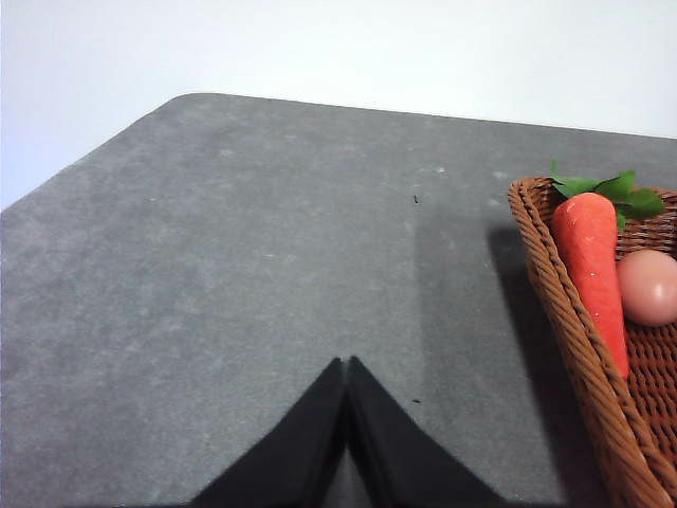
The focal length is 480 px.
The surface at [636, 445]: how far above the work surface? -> About 0.064 m.
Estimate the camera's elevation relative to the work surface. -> About 0.212 m.
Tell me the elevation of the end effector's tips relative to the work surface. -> About 0.120 m.
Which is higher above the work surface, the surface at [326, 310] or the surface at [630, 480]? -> The surface at [630, 480].
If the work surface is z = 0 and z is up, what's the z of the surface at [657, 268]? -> About 0.053 m.
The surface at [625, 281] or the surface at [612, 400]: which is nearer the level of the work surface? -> The surface at [625, 281].
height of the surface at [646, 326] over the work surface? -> About 0.017 m.
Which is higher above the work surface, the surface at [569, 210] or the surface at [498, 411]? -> The surface at [569, 210].
